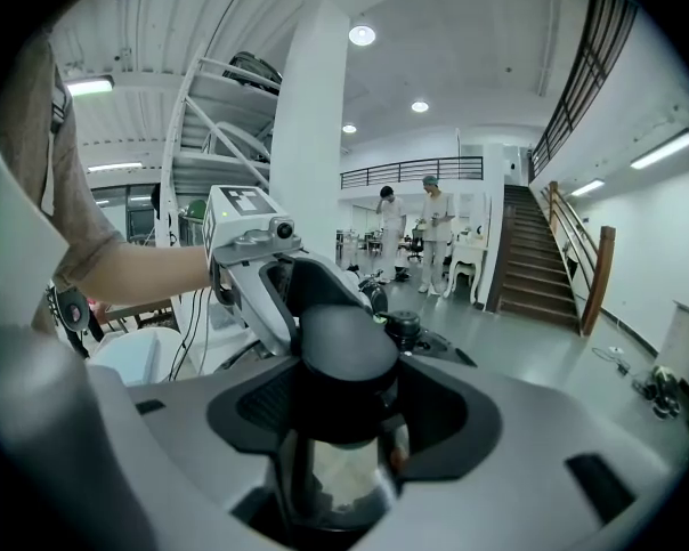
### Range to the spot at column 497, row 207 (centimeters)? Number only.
148.8

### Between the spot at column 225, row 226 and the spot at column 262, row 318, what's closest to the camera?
spot at column 262, row 318

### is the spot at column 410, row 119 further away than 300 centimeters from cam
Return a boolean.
True

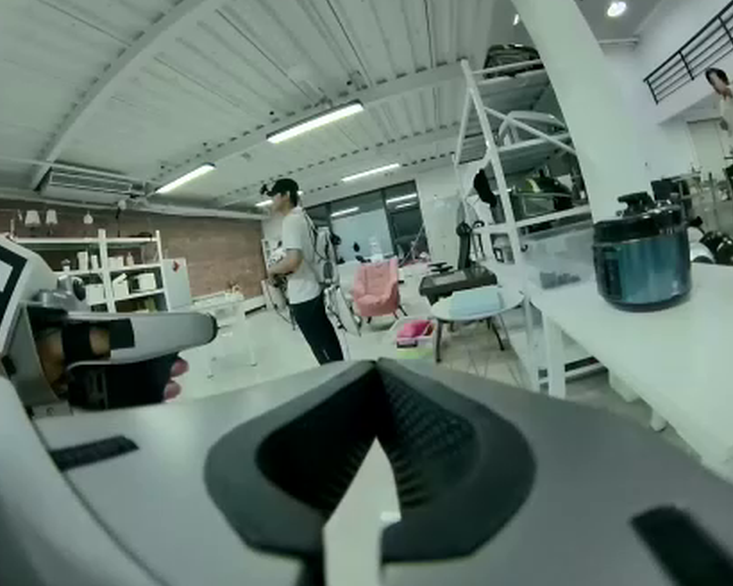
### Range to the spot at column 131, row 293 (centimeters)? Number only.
345.8

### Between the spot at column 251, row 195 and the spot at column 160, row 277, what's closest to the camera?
spot at column 160, row 277

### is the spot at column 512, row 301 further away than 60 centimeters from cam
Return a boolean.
True

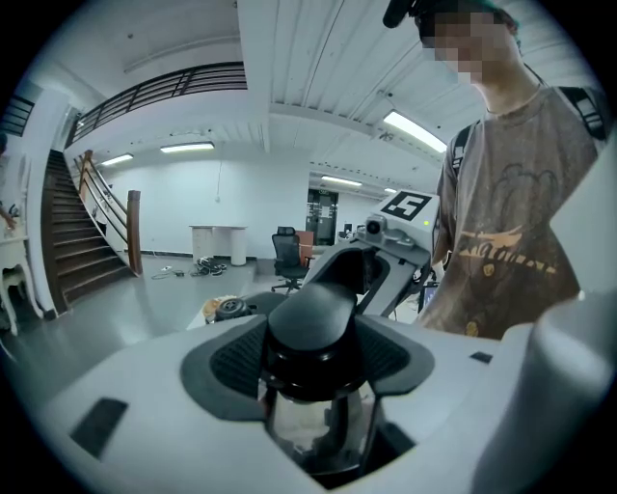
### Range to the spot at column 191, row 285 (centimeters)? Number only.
160.3

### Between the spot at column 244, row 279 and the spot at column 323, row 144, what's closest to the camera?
spot at column 244, row 279

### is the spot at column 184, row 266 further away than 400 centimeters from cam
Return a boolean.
False

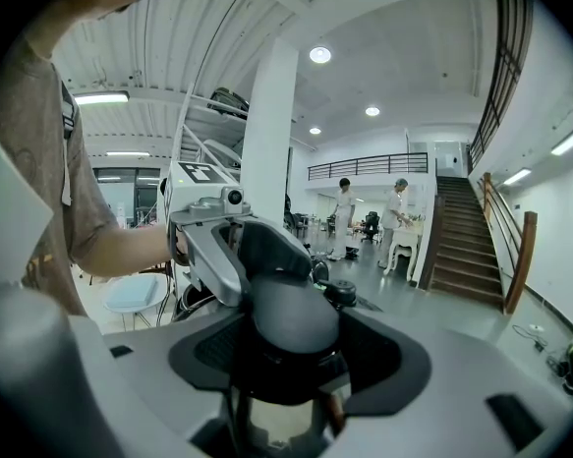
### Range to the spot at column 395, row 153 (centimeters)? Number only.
481.3

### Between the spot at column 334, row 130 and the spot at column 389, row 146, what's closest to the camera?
spot at column 389, row 146

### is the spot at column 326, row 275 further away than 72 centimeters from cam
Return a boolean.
True

